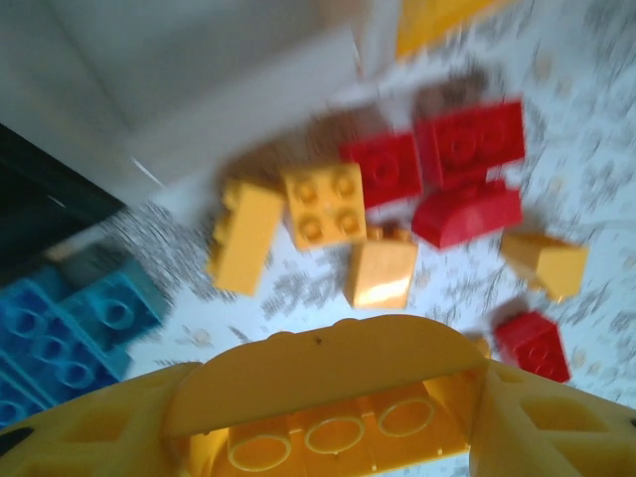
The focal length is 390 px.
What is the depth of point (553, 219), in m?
0.23
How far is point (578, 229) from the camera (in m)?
0.24
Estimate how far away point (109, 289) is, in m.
0.17
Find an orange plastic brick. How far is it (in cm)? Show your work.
Location: (325, 198)
Opposite edges: (290, 211), (363, 200)
Size in pixels = sqrt((363 - 290)^2 + (211 - 200)^2) = 74 px
Real size: about 3.1 cm
Distance = focal length * real size / size in pixels = 390 * 3.1 / 74 = 16.3 cm
